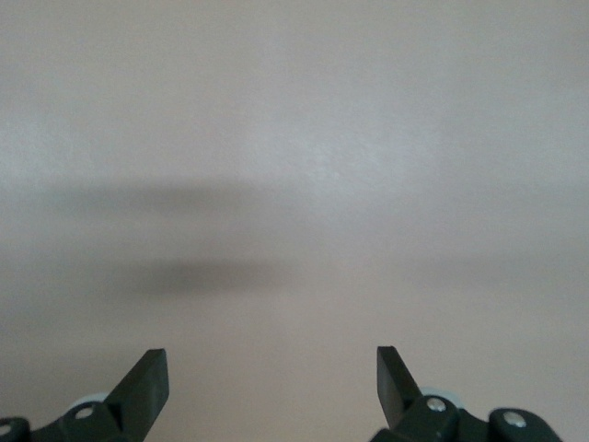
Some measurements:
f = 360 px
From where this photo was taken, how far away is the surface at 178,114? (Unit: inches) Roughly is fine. Looks like 14 in.
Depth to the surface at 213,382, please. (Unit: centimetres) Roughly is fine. The surface at 213,382 sits about 41 cm away.
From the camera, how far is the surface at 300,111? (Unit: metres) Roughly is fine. About 0.38 m from the camera.
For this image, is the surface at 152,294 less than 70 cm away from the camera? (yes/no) Yes.
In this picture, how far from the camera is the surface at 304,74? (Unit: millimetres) 371 mm.
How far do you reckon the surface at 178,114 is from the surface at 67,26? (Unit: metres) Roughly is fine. I get 0.13 m.
